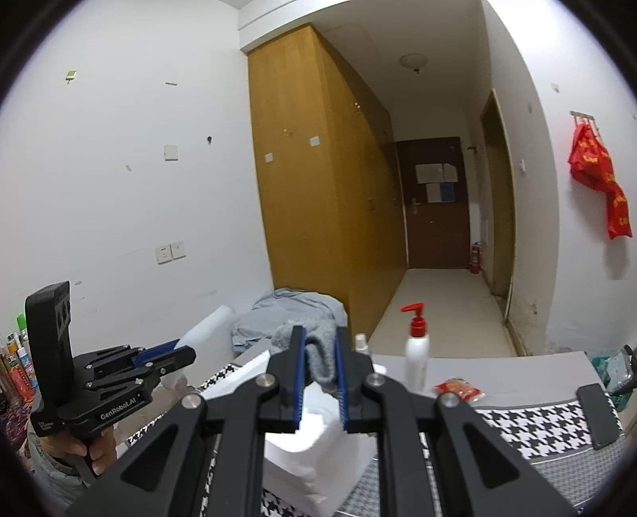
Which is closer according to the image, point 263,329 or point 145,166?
point 145,166

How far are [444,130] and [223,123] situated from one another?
125.07 inches

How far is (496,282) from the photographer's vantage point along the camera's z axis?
222.4 centimetres

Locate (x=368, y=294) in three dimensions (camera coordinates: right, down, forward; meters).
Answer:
(0.400, 0.196, 1.938)

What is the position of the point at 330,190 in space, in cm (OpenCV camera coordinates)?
(6.7, -47.6, 139.0)

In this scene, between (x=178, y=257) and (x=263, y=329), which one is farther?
(x=263, y=329)

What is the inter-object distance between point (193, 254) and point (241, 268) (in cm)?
37.1

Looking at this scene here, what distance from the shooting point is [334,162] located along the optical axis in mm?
1360

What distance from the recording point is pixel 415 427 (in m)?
0.054

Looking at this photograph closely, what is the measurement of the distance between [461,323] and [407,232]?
2.013 m

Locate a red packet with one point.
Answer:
[458,388]

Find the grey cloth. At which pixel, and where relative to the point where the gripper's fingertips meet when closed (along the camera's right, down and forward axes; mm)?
[321,350], offset (0, 1, -19)

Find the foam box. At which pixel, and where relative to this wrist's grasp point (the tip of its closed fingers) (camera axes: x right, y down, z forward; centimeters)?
[315,457], offset (-0.5, 12.1, 3.1)

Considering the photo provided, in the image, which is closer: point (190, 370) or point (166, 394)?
point (166, 394)

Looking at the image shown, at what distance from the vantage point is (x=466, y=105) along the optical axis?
232.5 cm

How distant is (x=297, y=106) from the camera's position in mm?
1312

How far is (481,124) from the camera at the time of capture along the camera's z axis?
1882 millimetres

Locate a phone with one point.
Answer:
(597, 414)

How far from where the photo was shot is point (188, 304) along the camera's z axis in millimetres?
1161

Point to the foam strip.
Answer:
(207, 326)

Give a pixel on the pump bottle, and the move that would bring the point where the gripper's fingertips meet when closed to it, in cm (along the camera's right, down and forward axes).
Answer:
[416,354], offset (14.9, 9.3, 21.0)

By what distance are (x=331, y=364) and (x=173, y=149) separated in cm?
137.9

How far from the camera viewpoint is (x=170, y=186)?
103.1 cm
